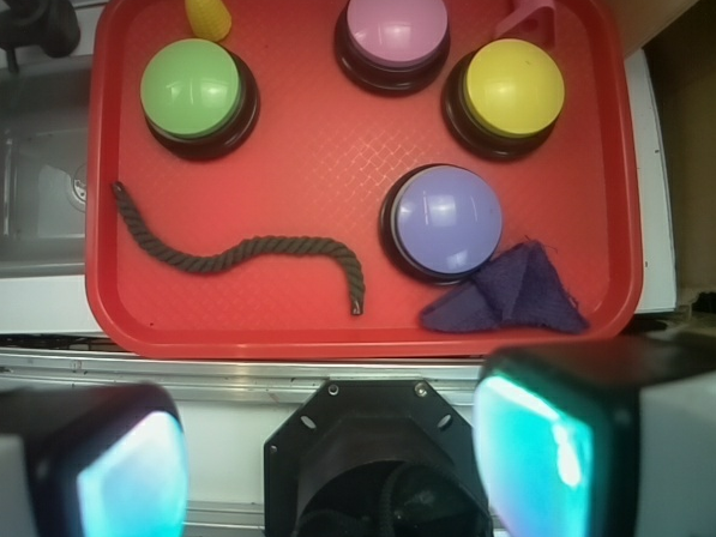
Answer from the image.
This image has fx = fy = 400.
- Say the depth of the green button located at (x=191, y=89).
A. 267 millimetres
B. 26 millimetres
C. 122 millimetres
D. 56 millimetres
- A
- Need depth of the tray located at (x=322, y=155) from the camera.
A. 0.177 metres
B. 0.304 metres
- B
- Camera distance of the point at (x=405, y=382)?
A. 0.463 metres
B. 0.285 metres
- B
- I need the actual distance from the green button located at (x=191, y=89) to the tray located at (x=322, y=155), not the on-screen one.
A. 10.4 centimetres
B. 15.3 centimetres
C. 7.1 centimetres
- A
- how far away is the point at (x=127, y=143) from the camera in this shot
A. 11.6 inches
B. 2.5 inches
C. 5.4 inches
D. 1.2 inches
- A
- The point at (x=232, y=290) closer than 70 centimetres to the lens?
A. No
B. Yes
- B
